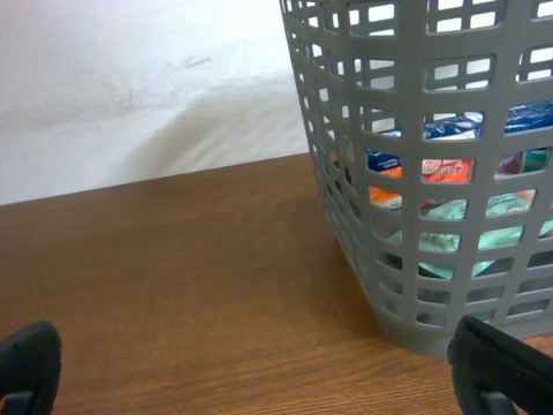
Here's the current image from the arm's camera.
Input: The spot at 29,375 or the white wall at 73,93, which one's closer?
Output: The spot at 29,375.
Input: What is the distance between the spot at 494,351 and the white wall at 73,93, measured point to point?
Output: Around 618 millimeters.
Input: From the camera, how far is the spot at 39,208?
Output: Around 591 millimeters.
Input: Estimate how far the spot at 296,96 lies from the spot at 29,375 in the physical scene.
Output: Around 560 millimeters.
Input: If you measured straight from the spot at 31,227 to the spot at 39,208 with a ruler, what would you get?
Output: Around 65 millimeters.
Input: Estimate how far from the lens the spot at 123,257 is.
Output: Around 441 millimeters.
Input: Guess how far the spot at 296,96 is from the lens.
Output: Around 588 millimeters.
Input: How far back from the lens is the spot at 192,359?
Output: Around 303 millimeters.
